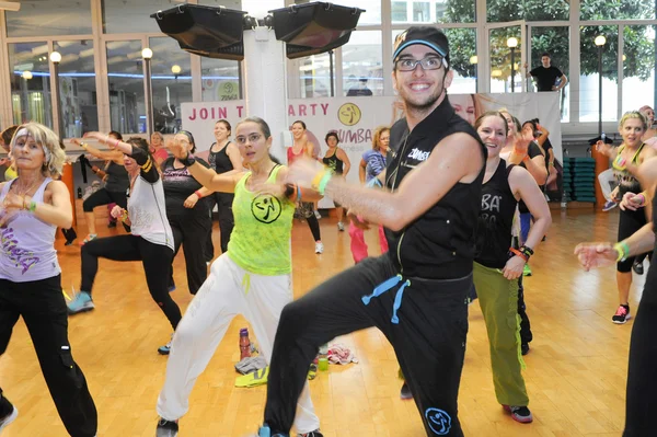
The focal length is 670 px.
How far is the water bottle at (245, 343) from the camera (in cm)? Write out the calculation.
Edges: (244, 327), (246, 357)
Actual size: about 22.3 cm
Size in the image = sqrt((246 - 244)^2 + (357 - 327)^2) = 30 px
Depth = focal length * actual size / size in the image = 670 * 22.3 / 30 = 498.0 cm
